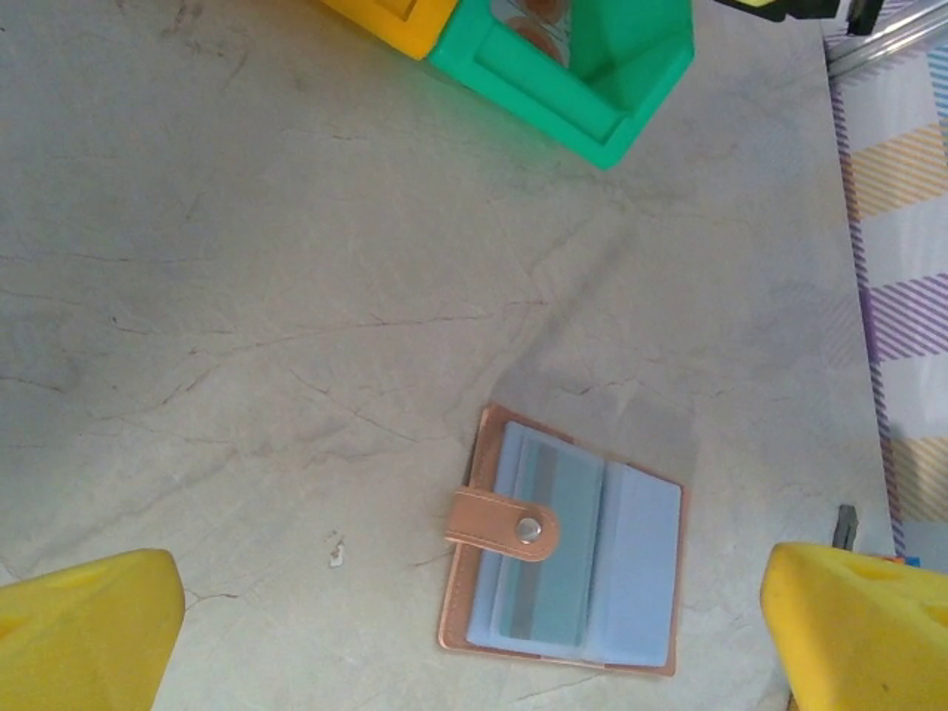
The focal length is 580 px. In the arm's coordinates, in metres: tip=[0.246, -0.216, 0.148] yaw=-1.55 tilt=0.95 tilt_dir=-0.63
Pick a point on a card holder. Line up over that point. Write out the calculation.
Card holder: pixel (594, 603)
Spot straight below the gripper: (211, 540)
Error right in the picture ≈ 0.175 m
Error up in the picture ≈ -0.037 m
Picture right, in the arm's axes = (cos(yaw), sin(yaw)) = (cos(-1.55), sin(-1.55)) = (0.021, -1.000)
Picture up, in the arm's axes = (-sin(yaw), cos(yaw)) = (1.000, 0.021)
Move = error right × picture right + error up × picture up = 0.175 × (0.021, -1.000) + (-0.037) × (1.000, 0.021) = (-0.033, -0.176) m
Goal = tip + move = (0.246, -0.216) + (-0.033, -0.176) = (0.213, -0.392) m
Distance to move = √((-0.033)² + (-0.176)²) = 0.179 m
Already lined up (within 0.02 m)? 0.179 ≥ 0.02, so no
